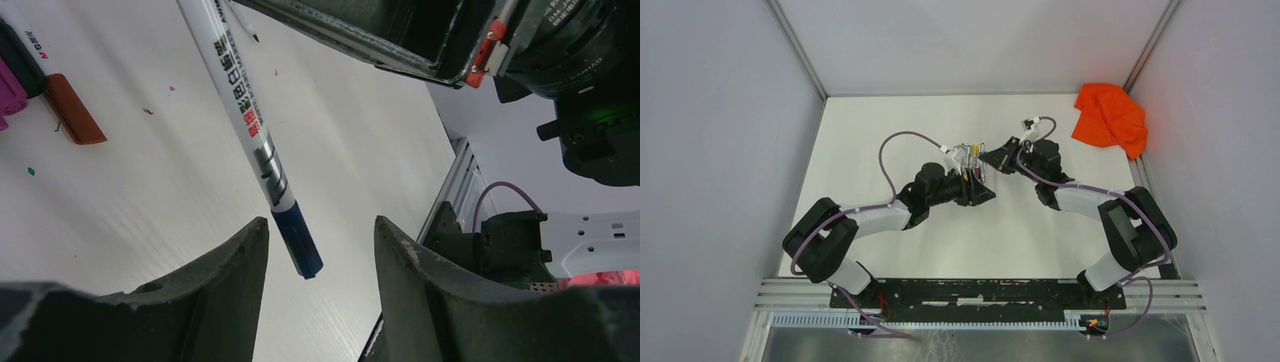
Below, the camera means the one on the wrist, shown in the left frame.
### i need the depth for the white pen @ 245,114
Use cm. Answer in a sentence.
The camera is 9.8 cm from the white pen @ 245,114.

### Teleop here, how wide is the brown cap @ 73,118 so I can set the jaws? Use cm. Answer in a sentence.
It's about 1.5 cm across.

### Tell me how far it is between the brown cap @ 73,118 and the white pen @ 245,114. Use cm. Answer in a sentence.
I'd say 14.5 cm.

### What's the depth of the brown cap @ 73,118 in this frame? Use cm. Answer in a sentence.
That's 18.2 cm.

